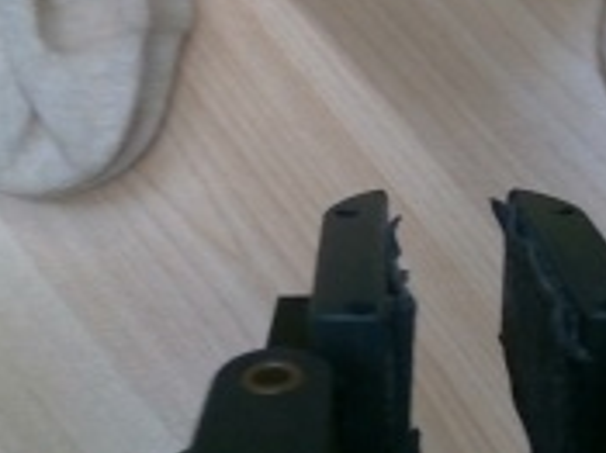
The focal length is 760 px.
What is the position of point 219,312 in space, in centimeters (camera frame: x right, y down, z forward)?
(-1.9, 2.0, 17.9)

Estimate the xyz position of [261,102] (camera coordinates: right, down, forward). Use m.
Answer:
(-0.009, -0.030, 0.182)

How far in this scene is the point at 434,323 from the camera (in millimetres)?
174

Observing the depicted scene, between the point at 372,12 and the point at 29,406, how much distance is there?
4.84 inches

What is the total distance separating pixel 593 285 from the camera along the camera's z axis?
7.4 centimetres

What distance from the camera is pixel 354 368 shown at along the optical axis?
2.92 inches

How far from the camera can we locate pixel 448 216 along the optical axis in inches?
6.88

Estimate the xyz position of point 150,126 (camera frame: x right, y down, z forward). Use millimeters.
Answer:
(-36, -24, 184)

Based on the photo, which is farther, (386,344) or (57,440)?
(57,440)

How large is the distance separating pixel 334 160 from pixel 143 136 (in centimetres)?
4.6

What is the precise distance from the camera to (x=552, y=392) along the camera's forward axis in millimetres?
76

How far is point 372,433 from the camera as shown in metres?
0.08

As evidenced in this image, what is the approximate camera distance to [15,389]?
18.3 cm

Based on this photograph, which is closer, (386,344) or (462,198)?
(386,344)

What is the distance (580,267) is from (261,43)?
0.402ft

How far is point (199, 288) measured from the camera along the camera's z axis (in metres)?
0.18

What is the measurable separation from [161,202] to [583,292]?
0.414ft

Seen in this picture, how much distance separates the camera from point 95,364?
0.596 feet

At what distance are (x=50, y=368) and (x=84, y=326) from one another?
1.2 centimetres

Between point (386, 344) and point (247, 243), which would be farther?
point (247, 243)

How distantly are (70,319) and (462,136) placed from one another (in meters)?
0.10
